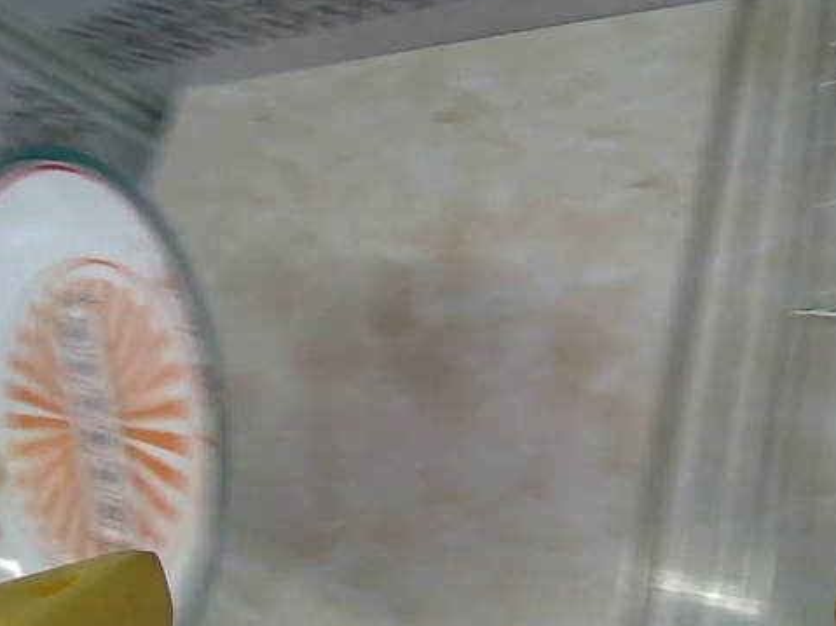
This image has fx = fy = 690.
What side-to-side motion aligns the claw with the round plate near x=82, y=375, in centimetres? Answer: Left by 16.0 centimetres
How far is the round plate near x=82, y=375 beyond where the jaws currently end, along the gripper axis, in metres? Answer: 0.159 metres
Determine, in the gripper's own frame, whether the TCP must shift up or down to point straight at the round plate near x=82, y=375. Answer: Down
